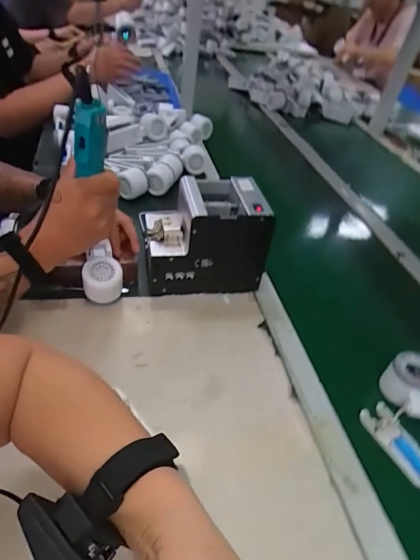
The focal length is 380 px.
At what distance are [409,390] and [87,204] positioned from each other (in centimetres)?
46.6

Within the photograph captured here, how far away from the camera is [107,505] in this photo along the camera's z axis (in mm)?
212

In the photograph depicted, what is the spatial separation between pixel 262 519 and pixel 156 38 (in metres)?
1.844

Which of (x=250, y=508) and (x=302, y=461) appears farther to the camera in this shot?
(x=302, y=461)

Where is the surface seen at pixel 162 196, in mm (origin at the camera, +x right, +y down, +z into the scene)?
(-102, -173, 845)

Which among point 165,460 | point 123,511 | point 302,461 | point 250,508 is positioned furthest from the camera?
point 302,461

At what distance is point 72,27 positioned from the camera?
145.3 cm

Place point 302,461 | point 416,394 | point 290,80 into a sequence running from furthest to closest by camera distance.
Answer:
point 290,80 → point 416,394 → point 302,461

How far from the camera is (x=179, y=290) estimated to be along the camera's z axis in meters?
0.616

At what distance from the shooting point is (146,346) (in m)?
0.527

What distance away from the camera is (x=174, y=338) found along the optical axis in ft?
1.796

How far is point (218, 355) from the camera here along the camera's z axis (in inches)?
20.86

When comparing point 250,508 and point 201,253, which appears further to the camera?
point 201,253

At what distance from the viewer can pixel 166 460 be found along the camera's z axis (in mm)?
229

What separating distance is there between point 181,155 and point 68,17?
2.834ft

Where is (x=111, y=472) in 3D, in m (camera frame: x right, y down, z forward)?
(-0.061, 0.119, 0.221)

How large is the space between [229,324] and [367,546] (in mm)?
324

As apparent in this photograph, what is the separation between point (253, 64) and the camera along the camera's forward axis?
2.009 metres

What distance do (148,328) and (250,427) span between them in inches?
8.13

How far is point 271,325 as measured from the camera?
22.73 inches

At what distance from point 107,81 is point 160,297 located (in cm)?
83.2

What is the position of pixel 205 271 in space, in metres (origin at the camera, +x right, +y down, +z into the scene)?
(-0.008, -0.010, 0.602)

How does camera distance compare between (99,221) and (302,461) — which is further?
(99,221)
